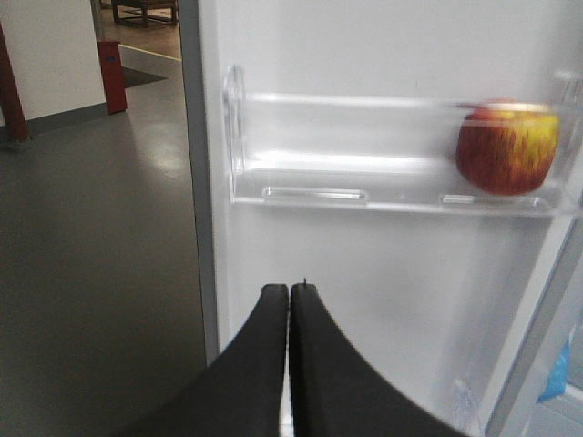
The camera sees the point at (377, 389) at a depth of 2.8 inches.
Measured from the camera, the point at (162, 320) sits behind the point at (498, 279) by 49.3 inches.
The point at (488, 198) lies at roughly 14.3 inches from the camera.
